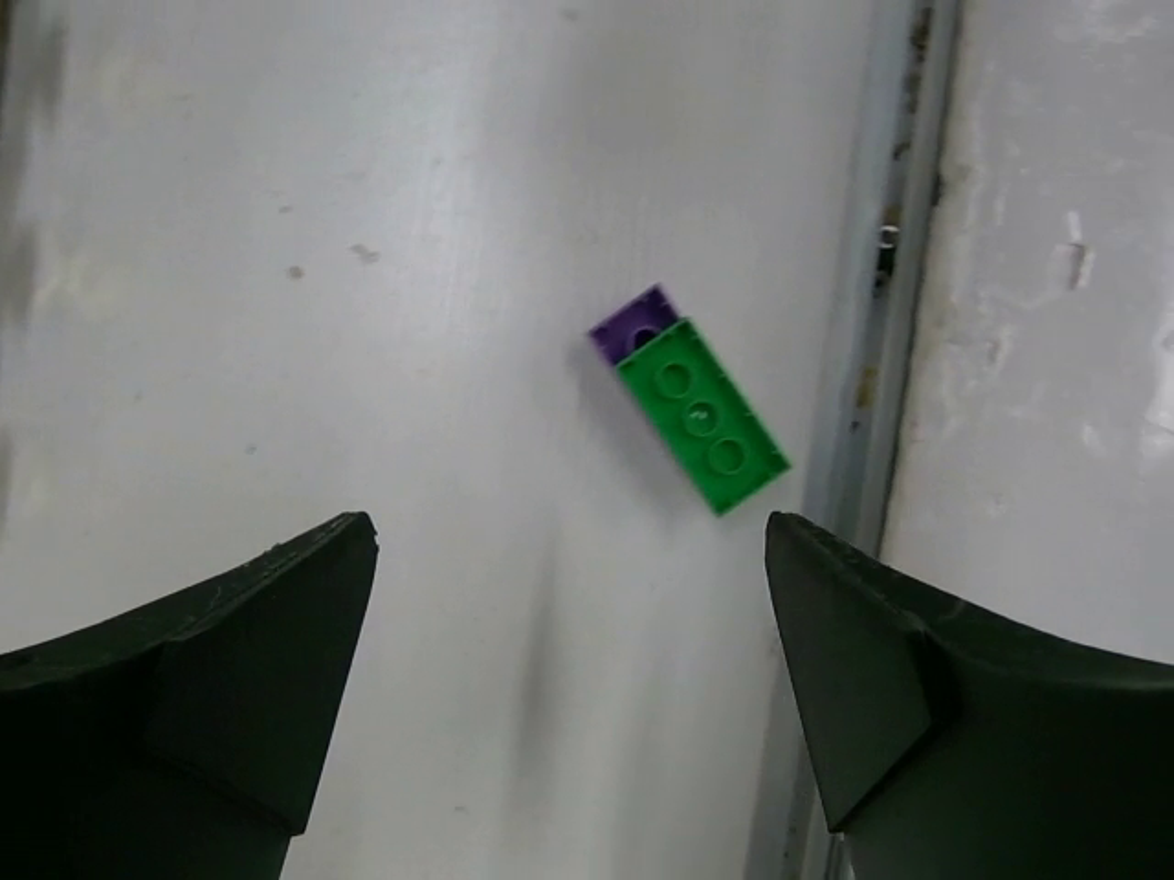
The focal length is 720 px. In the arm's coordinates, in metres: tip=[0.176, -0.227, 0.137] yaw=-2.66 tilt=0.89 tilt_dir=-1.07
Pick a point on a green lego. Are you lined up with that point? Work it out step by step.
Green lego: at (703, 417)
Going straight down, the gripper lands at: (586, 491)
Error right in the picture ≈ 0.042 m
Error up in the picture ≈ 0.027 m
Picture right, in the arm's axes = (cos(yaw), sin(yaw)) = (cos(-2.66), sin(-2.66)) = (-0.886, -0.463)
Picture up, in the arm's axes = (-sin(yaw), cos(yaw)) = (0.463, -0.886)
Move = error right · picture right + error up · picture up = 0.042 · (-0.886, -0.463) + 0.027 · (0.463, -0.886) = (-0.025, -0.043) m
Goal = tip + move = (0.176, -0.227) + (-0.025, -0.043) = (0.151, -0.270) m
Length of the move = √((-0.025)² + (-0.043)²) = 0.050 m
Lined up (within 0.02 m)? 0.050 ≥ 0.02, so no
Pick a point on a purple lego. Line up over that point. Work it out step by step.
Purple lego: at (650, 312)
Going straight down, the gripper lands at: (586, 491)
Error right in the picture ≈ 0.025 m
Error up in the picture ≈ 0.065 m
Picture right, in the arm's axes = (cos(yaw), sin(yaw)) = (cos(-2.66), sin(-2.66)) = (-0.886, -0.463)
Picture up, in the arm's axes = (-sin(yaw), cos(yaw)) = (0.463, -0.886)
Move = error right · picture right + error up · picture up = 0.025 · (-0.886, -0.463) + 0.065 · (0.463, -0.886) = (0.008, -0.069) m
Goal = tip + move = (0.176, -0.227) + (0.008, -0.069) = (0.184, -0.296) m
Length of the move = √(0.008² + (-0.069)²) = 0.069 m
Lined up already (within 0.02 m)? 0.069 ≥ 0.02, so no
